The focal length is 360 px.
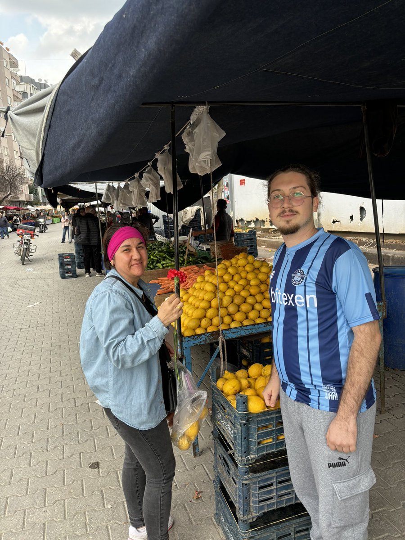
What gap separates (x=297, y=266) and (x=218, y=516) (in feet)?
6.19

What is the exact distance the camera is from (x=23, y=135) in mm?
2797

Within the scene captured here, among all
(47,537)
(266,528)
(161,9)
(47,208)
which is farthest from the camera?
(47,208)

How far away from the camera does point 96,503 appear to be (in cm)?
277

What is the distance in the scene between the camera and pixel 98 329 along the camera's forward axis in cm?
186

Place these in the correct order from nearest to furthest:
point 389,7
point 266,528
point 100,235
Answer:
point 389,7 < point 266,528 < point 100,235

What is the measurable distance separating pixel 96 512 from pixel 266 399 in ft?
5.39

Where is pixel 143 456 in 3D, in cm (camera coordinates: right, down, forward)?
(-33, 104, 202)

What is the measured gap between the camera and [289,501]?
7.13 feet

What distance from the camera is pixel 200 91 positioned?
2129 mm

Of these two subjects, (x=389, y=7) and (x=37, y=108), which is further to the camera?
(x=37, y=108)

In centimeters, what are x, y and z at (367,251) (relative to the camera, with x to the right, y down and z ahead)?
(505, -56, 1098)

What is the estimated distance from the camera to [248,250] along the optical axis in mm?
8680

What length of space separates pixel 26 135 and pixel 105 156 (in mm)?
1612

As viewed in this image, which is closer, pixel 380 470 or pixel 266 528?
pixel 266 528

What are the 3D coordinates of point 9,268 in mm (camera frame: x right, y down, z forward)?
(-8235, -67, 15328)

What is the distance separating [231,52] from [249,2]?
39 cm

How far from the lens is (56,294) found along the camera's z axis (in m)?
10.2

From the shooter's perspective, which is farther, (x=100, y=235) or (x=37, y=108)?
(x=100, y=235)

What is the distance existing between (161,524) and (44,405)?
2730 mm

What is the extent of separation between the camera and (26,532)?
2541 mm

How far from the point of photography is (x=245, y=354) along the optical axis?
4.41 m

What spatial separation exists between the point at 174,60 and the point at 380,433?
3.61 metres
